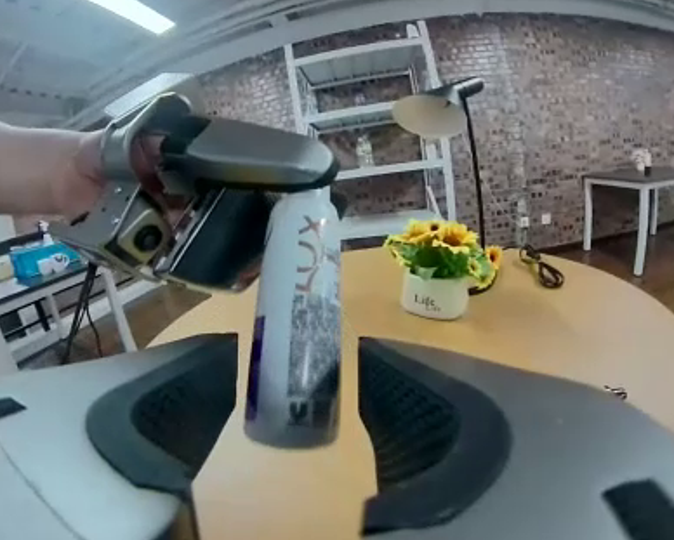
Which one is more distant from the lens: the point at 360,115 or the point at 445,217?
the point at 445,217

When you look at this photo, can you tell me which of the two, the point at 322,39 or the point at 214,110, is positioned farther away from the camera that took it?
the point at 214,110

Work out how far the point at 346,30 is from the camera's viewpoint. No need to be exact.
about 1.8 metres

